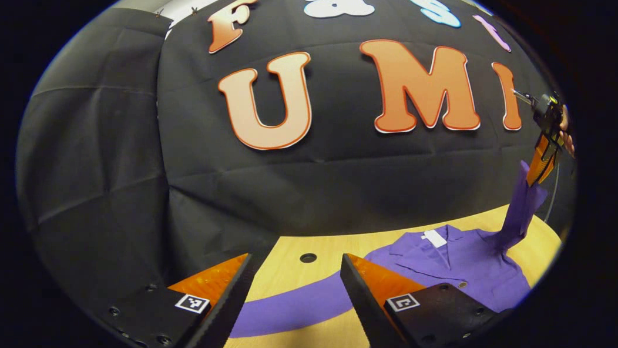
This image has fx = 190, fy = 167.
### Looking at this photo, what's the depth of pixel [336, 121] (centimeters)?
52.2 centimeters.

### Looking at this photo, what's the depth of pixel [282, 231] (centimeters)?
74.1 centimeters.

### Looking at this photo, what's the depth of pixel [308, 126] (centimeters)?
54.1 centimeters.

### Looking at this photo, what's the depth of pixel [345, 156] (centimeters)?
56.3 centimeters.

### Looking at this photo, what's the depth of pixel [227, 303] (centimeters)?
7.2 centimeters.

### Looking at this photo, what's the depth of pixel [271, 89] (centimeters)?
52.2 centimeters.

